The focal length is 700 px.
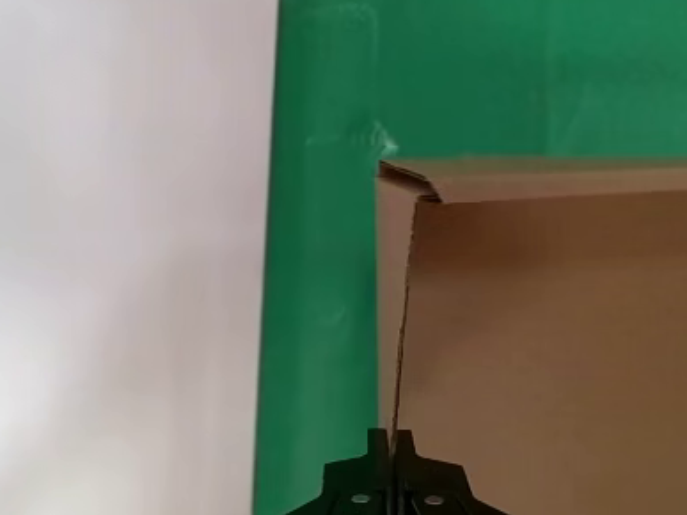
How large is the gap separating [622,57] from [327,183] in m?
0.149

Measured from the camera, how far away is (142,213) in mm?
253

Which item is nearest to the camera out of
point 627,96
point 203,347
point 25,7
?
point 25,7

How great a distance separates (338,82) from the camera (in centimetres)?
26.9

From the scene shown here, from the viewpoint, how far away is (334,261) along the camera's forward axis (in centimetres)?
27.8

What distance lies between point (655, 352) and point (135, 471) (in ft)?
0.656

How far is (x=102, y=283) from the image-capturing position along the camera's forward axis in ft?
0.824

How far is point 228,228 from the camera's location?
263mm

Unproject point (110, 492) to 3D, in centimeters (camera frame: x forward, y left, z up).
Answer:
(26.1, 8.4, -8.5)

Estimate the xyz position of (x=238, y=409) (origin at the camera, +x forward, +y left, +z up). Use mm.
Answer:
(273, 40, -58)

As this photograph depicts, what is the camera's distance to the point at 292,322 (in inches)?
10.84

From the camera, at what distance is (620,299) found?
0.258 metres

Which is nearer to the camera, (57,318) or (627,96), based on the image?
(57,318)

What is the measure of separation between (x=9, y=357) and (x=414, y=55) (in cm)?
18.6

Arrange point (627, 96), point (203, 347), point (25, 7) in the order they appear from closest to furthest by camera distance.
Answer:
point (25, 7) < point (203, 347) < point (627, 96)

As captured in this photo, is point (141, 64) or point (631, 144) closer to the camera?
point (141, 64)

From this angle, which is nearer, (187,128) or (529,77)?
(187,128)

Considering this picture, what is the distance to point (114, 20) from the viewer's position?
0.792 ft

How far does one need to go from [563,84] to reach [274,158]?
133mm

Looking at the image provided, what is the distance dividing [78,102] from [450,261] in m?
0.141

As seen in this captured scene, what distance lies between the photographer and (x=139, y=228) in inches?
9.96

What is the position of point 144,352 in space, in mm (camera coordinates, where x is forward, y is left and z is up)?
(259, 72, -34)

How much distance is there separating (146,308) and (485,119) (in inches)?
6.11
